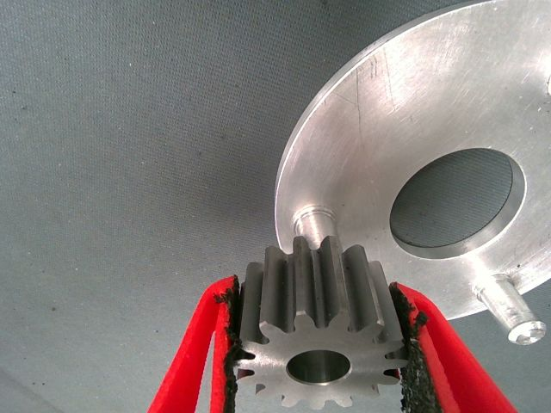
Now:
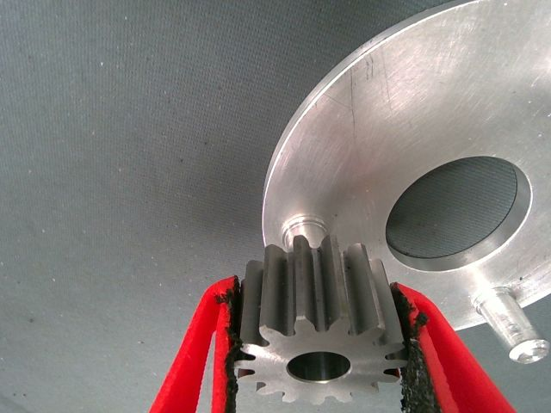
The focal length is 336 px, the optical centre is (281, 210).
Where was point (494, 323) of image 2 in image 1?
[493, 308]
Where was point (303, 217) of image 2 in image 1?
[313, 207]
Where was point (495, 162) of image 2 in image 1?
[490, 153]
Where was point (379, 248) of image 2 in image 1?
[383, 236]
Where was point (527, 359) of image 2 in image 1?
[525, 340]
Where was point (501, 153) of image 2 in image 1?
[496, 145]
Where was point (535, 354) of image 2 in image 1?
[532, 336]
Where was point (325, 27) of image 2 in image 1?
[333, 30]
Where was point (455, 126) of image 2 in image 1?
[452, 119]
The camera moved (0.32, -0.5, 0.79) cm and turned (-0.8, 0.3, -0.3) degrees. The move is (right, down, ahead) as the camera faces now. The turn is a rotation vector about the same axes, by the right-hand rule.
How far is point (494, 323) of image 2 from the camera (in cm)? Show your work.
Match in image 1: (493, 308)
Lens distortion: small
Corrected for the turn = (493, 308) rotated by (0.8, -0.3, 0.3) degrees = (489, 304)
Parallax in y = 304 - 323 = -19 px
Pixels from centre = 304 - 210 = 94 px
Depth = (focal length * move down - pixels from centre * move ahead) / parallax = (336 * (-0.5) - 94 * 0.79) / (-19) = (-168 - 74.26) / (-19) = -242.26 / (-19) = 12.8 cm
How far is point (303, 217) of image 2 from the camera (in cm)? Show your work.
Match in image 1: (313, 207)
Lens distortion: small
Corrected for the turn = (313, 207) rotated by (0.8, -0.3, 0.3) degrees = (311, 202)
Parallax in y = 202 - 217 = -15 px
Pixels from centre = 202 - 210 = -8 px
Depth = (focal length * move down - pixels from centre * move ahead) / parallax = (336 * (-0.5) - (-8) * 0.79) / (-15) = (-168 - (-6.32)) / (-15) = -161.68 / (-15) = 10.8 cm
